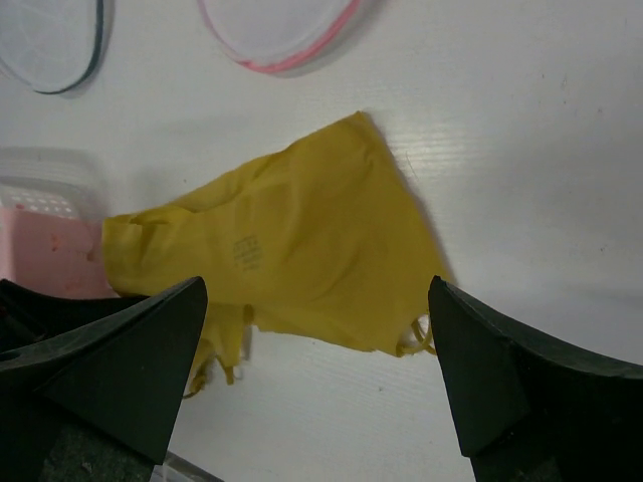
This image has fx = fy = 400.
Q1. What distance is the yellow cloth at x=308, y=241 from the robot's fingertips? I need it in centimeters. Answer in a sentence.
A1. The gap between the jaw tips and the yellow cloth at x=308, y=241 is about 11.1cm.

